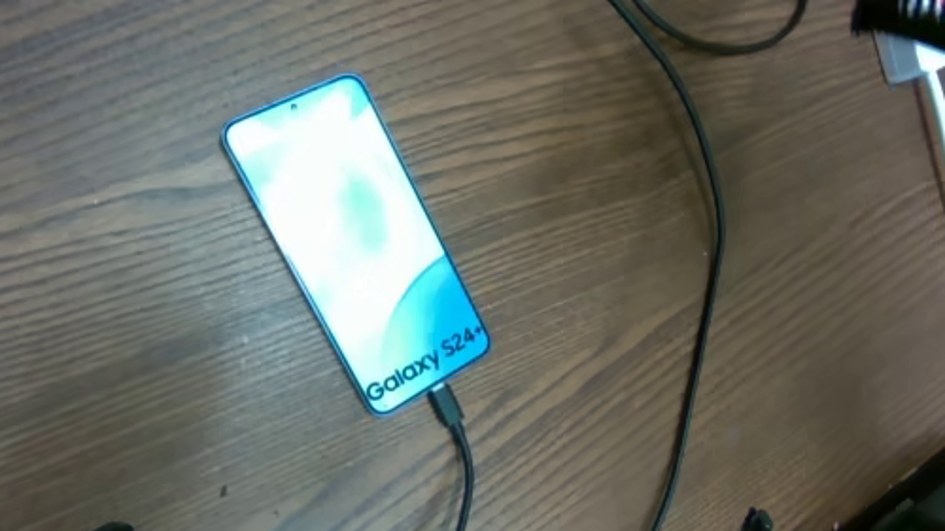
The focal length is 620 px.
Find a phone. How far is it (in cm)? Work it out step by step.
Position in the image: (310, 148)
Edge pixels: (286, 98), (429, 386)
Span in the image = √((429 − 286)² + (386 − 98)²) = 322 px
Physical span ≈ 15.5 cm
Depth = focal length × physical span / span in the image = 620 × 15.5 / 322 = 29.8 cm
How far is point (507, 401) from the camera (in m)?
0.342
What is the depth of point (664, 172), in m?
0.380
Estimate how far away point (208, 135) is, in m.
0.284
